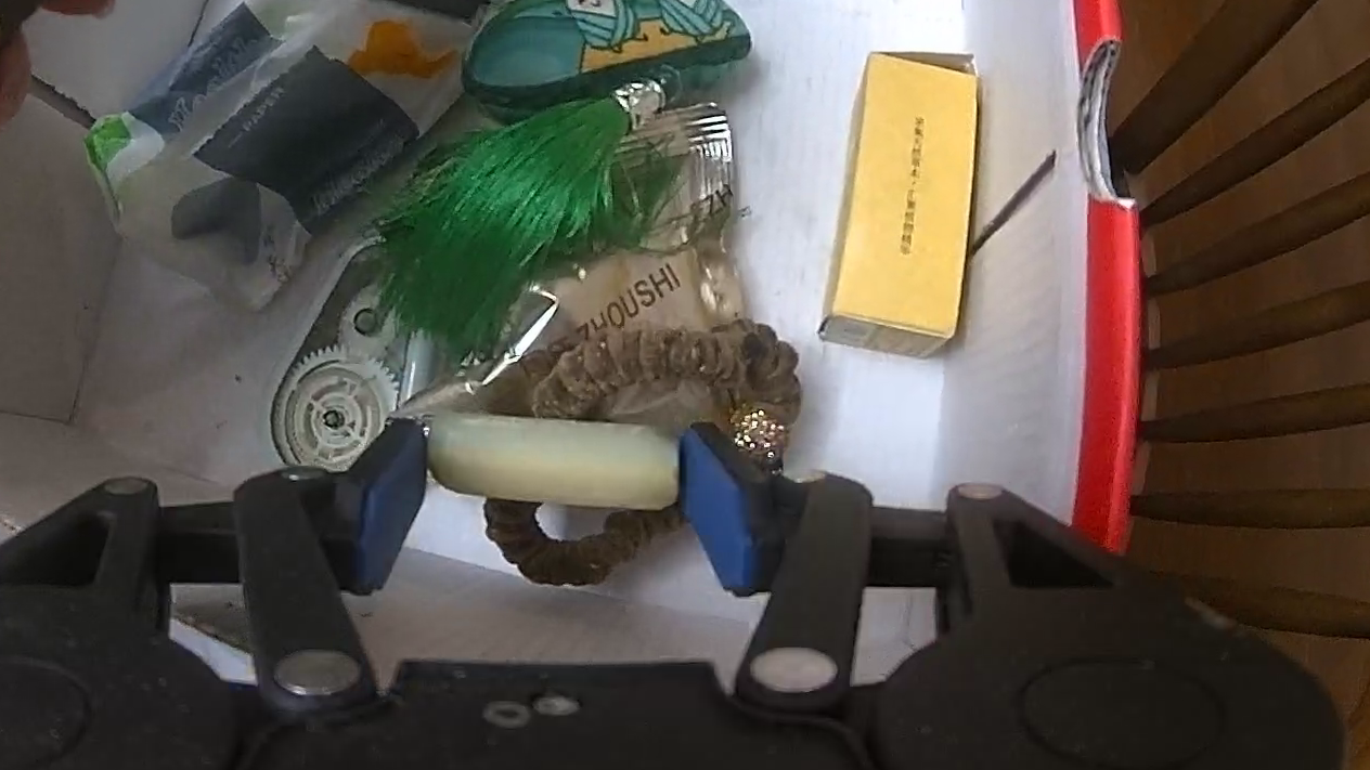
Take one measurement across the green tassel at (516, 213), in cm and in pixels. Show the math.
Actual span ≈ 6.8 cm
Edges: (384, 306), (621, 141)
Apparent span = √((621 - 384)² + (306 - 141)²) = 289 px
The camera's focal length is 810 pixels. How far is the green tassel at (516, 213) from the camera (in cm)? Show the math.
Depth = focal length · actual span / apparent span = 810 · 6.8 / 289 = 19.1 cm
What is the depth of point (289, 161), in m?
0.206
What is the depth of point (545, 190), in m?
0.177
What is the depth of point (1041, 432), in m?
0.117
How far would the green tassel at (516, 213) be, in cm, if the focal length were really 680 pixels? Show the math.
Depth = focal length · actual span / apparent span = 680 · 6.8 / 289 = 16.0 cm
